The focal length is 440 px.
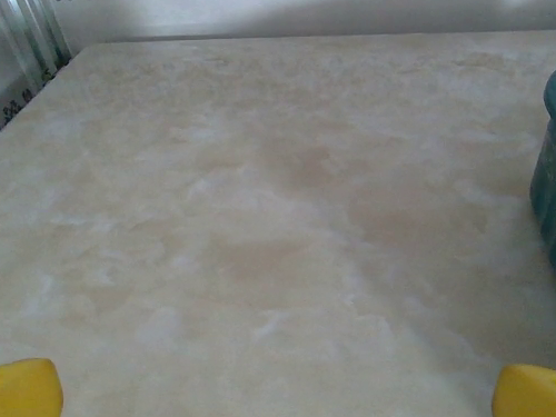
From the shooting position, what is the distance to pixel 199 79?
0.365 m

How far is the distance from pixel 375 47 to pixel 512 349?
28.7 cm

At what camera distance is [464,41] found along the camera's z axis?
377 mm

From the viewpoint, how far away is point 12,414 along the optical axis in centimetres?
7.7

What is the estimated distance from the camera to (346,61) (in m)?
0.366

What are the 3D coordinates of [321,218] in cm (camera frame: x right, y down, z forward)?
(2.3, 0.5, 23.4)

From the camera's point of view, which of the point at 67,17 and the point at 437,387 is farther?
the point at 67,17

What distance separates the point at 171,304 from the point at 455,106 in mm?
231

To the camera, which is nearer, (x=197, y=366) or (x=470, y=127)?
(x=197, y=366)

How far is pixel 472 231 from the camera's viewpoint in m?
0.219

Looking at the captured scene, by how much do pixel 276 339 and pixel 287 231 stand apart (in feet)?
0.207

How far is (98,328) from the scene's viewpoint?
0.637 feet

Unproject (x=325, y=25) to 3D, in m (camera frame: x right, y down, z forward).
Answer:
(0.045, -0.176, 0.425)

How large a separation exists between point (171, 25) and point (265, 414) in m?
0.397

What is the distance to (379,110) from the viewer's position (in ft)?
1.010

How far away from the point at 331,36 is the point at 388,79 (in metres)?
0.096

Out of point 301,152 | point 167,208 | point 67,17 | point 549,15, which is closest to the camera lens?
point 167,208

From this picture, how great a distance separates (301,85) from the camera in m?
0.343

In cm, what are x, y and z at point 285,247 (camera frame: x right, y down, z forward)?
(0.4, 2.0, 22.1)

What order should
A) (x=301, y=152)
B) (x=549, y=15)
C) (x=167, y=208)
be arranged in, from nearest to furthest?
(x=167, y=208) → (x=301, y=152) → (x=549, y=15)

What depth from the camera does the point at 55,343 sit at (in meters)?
0.190

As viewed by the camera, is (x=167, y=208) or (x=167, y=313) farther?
(x=167, y=208)

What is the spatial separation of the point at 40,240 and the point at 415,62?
0.300m
